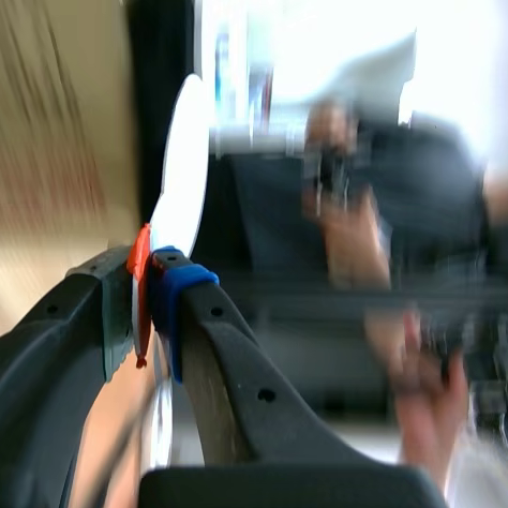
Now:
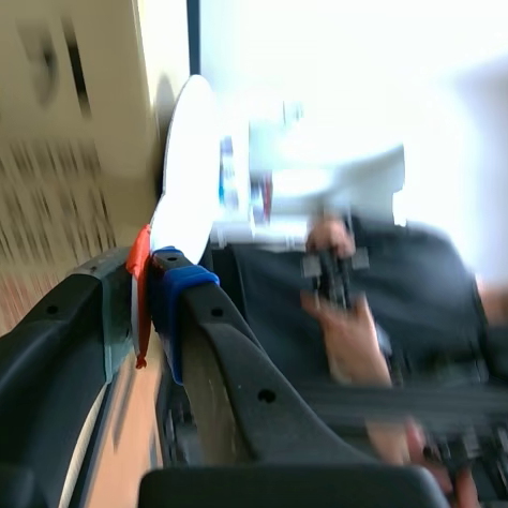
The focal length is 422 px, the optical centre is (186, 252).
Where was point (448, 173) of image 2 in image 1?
[461, 63]
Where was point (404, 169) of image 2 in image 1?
[414, 58]
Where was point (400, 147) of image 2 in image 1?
[411, 35]
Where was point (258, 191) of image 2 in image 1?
[257, 92]
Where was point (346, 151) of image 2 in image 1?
[352, 44]
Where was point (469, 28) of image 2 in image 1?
out of view
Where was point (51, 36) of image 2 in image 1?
out of view
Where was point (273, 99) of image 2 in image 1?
out of view
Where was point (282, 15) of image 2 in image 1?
out of view
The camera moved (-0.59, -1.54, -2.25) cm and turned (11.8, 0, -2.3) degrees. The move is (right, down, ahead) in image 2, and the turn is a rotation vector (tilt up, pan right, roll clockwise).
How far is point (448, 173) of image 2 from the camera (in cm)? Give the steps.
In image 1: (461, 63)
Lens distortion: too large to triangulate
Depth by eye: about 225.7 cm
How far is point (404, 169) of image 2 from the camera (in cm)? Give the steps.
In image 1: (414, 58)
Lens distortion: small
Without the rotation = (414, 58) rotated by (-11.8, 0, 2.3) degrees = (404, 164)
Shift in y = 164 - 169 = -5 px, too small to triangulate
Depth by eye: about 231.0 cm
